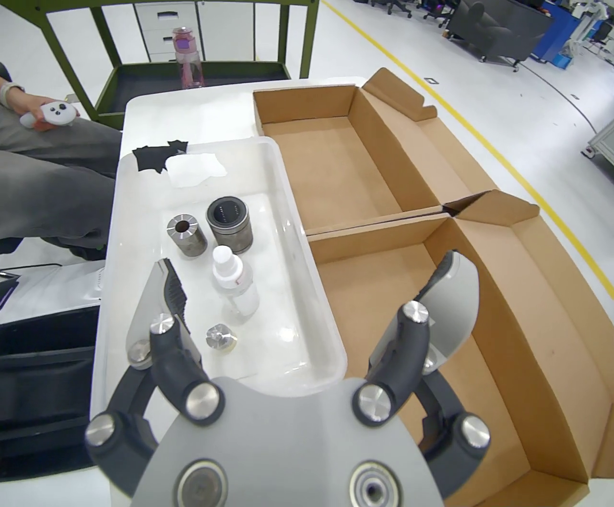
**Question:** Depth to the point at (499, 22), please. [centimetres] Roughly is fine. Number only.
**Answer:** 221

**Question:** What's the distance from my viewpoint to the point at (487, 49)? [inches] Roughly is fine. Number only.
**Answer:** 97

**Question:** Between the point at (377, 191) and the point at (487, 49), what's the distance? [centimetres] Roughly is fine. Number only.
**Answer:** 368

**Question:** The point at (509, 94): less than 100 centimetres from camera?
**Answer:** No.

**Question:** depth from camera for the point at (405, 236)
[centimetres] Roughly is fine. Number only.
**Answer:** 32

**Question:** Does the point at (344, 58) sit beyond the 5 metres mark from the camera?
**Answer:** No.

